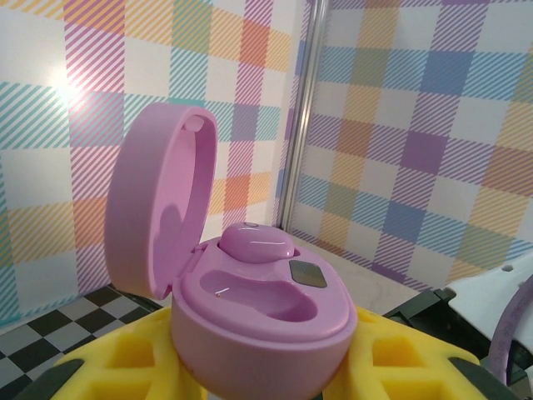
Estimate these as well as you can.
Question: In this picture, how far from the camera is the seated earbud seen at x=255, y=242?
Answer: 87 mm

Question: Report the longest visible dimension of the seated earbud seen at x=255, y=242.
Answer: 21 mm

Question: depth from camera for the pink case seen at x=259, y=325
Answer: 54 mm

